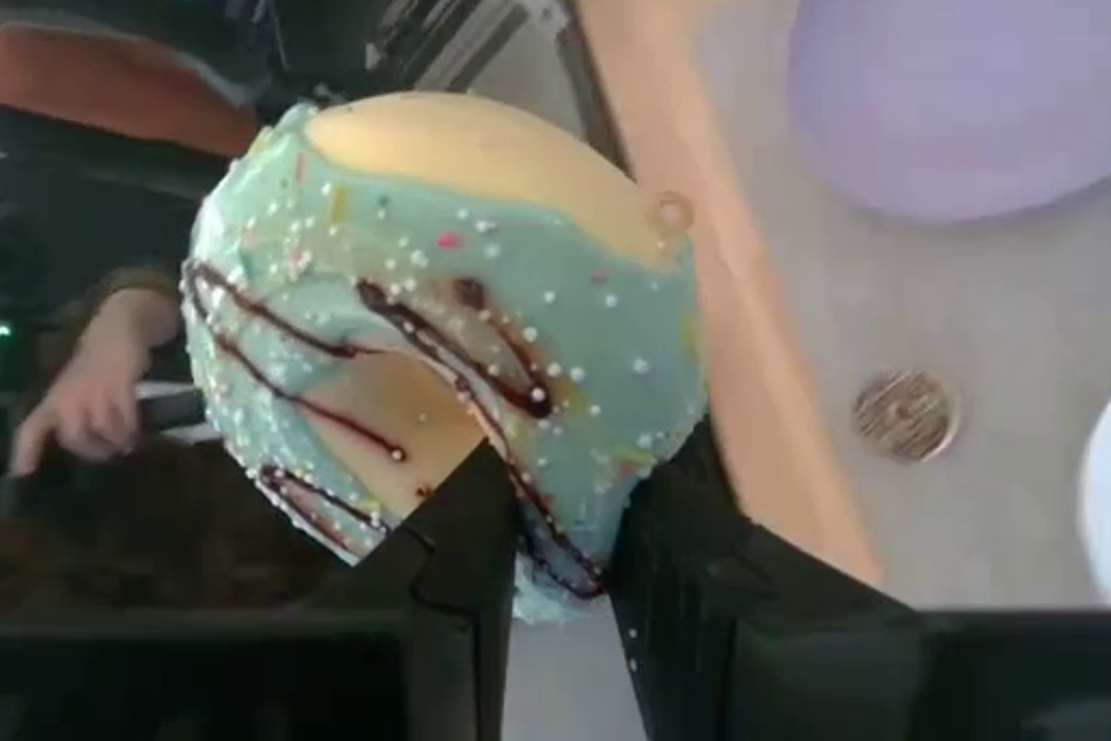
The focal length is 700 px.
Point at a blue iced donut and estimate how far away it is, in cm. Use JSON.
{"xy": [440, 274], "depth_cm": 7.4}
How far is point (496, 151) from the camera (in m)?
0.077
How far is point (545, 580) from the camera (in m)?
0.091
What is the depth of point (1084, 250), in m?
0.309
